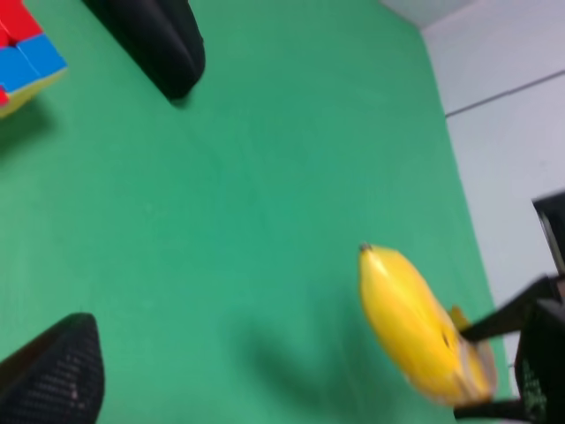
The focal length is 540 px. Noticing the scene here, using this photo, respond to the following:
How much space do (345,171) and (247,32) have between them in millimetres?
155

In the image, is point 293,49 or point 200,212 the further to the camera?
point 293,49

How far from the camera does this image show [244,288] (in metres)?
0.35

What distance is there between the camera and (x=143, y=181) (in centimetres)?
30.7

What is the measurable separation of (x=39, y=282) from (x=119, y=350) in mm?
52

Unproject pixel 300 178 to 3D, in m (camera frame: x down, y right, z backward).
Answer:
(-0.024, 0.015, -0.440)

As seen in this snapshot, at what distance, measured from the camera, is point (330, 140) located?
1.636ft

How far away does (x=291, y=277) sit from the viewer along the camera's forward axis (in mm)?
396

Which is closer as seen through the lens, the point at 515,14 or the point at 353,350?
the point at 353,350

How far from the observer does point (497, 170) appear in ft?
2.58

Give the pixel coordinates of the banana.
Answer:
[415, 327]

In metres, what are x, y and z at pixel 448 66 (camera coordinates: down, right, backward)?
(-0.223, 0.263, -0.856)

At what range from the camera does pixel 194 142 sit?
1.145 feet

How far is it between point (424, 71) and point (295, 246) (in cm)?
42.9

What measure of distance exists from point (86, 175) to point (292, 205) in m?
0.18

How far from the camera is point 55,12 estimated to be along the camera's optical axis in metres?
0.29

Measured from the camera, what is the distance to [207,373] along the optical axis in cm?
30.9

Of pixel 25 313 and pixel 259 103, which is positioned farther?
pixel 259 103
